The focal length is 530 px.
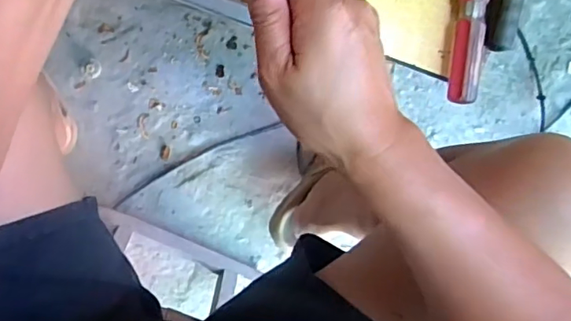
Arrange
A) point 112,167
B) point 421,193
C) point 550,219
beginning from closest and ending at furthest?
point 421,193 → point 550,219 → point 112,167

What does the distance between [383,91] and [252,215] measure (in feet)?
1.921

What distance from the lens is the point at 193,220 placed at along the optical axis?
2.742 feet

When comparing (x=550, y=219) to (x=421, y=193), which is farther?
(x=550, y=219)

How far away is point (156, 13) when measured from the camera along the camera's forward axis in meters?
0.771

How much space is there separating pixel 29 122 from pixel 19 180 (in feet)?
0.136

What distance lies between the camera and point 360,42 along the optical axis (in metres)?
0.290

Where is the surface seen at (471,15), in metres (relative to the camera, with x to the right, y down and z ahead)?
(0.139, -0.111, 0.415)

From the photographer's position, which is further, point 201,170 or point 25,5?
point 201,170

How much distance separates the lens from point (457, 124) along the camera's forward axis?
3.018ft

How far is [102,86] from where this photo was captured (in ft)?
2.522

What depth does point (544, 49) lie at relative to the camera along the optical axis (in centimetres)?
93.6

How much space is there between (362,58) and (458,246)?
0.389 ft

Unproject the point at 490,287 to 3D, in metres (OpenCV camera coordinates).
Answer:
(0.113, 0.070, 0.320)

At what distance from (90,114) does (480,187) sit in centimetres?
57.5

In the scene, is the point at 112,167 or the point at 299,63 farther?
the point at 112,167

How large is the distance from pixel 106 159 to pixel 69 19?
0.712ft

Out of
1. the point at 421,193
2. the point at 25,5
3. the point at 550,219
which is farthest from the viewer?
the point at 550,219

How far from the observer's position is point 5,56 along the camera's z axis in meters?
0.260

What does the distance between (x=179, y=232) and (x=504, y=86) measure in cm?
59.0

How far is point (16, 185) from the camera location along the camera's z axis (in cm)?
35.8

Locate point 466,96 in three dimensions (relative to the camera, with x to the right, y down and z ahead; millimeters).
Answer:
(136, -50, 422)

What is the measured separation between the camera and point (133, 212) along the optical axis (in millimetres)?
817
